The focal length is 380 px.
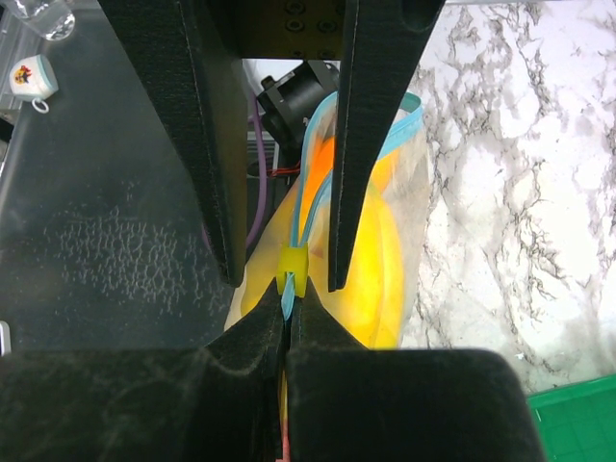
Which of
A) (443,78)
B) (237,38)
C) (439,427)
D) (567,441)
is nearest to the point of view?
(439,427)

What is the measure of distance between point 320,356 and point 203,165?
0.072 metres

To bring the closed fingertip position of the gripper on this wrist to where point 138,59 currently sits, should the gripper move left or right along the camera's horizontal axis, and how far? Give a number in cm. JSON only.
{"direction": "left", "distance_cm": 3.1}

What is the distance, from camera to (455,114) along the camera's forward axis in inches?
19.57

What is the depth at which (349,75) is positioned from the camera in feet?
0.261

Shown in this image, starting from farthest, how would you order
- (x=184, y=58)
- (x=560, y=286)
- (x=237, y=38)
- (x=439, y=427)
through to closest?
1. (x=560, y=286)
2. (x=237, y=38)
3. (x=184, y=58)
4. (x=439, y=427)

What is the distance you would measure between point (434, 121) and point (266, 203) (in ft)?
0.811

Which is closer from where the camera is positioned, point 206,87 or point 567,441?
point 206,87

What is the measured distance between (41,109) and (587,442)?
0.838m

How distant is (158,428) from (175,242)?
1.620ft

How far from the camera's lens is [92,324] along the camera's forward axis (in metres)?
0.481

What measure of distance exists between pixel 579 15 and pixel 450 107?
0.225 metres

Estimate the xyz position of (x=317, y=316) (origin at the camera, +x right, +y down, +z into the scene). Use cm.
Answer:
(0.2, 2.1, 9.8)

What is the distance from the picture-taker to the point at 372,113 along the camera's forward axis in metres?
0.085

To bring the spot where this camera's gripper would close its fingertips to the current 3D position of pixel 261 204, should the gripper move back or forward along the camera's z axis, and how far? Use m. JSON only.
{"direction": "forward", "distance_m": 0.290}

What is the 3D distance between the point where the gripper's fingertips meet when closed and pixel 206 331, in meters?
0.347

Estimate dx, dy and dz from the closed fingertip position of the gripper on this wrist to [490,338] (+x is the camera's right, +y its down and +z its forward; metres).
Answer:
(0.207, 0.098, 0.270)

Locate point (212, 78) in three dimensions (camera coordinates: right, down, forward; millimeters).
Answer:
(-23, -36, 86)

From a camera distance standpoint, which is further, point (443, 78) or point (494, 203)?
point (443, 78)

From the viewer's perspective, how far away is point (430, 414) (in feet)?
0.097

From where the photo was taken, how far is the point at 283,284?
11.8 centimetres

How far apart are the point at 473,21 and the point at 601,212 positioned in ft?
1.024

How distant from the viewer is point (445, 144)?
0.487 meters

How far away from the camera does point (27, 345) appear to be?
48.4cm

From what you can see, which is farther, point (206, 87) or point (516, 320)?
point (516, 320)

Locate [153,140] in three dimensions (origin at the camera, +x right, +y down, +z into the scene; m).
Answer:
(-0.227, -0.135, 0.542)

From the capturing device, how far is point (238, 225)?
116 millimetres
